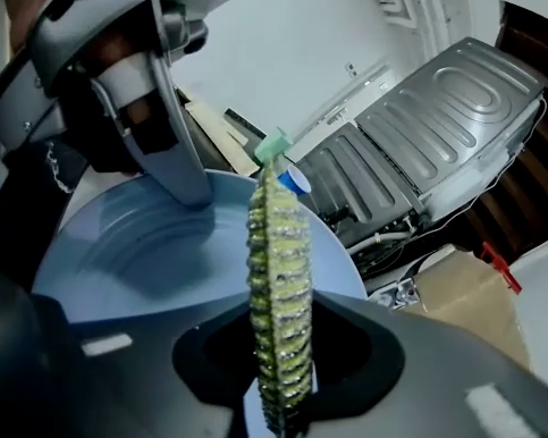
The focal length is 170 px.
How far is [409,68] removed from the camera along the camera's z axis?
1403 mm

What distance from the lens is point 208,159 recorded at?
0.29 meters

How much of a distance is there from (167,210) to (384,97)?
2.877 feet

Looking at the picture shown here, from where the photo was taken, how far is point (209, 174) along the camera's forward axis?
0.12 metres

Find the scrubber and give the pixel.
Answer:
[280, 284]

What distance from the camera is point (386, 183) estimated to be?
51.3 centimetres

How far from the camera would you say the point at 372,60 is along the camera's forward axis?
55.07 inches

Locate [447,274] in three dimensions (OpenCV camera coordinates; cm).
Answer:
(40.1, 14.1, 28.0)

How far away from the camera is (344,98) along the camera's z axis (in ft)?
6.01

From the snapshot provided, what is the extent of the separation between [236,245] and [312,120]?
8.049 ft

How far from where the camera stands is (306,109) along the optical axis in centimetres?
196.8

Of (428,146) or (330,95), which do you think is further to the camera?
(330,95)

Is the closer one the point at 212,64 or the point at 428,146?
the point at 428,146

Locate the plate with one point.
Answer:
(132, 254)

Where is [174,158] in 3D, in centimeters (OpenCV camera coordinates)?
(-5.5, -3.2, 8.5)

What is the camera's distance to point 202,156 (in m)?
0.28

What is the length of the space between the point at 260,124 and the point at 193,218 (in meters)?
2.32

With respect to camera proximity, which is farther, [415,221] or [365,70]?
[365,70]

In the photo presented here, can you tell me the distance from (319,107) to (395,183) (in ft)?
6.57
